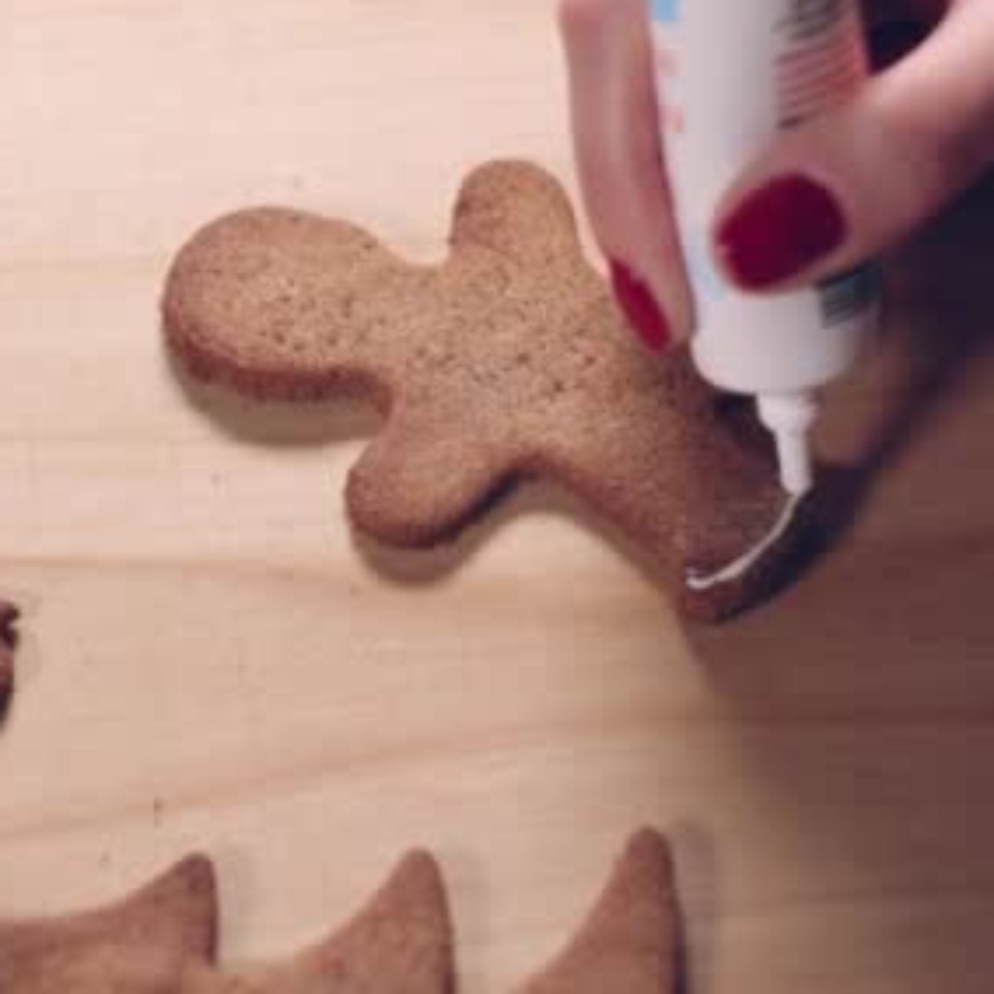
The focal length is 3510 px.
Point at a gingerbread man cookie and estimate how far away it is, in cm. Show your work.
Pixel: (488, 379)
Endpoints: (187, 246), (796, 526)
Apparent size = √((796 − 187)² + (526 − 246)²) = 670 px
Physical size ≈ 9.8 cm
Distance from the camera = focal length × physical size ÷ apparent size = 3510 × 9.8 ÷ 670 = 51.3 cm
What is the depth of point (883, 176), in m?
0.450
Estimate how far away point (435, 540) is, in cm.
50.4
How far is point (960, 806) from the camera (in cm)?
47.6
